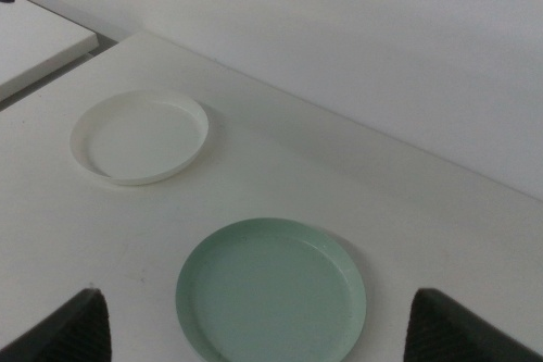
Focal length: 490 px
Tell me the along-axis distance from the gripper's tips to the green bowl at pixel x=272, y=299.
Approximately 0.331 metres
In this picture, the green bowl is left of the gripper or right?
Right
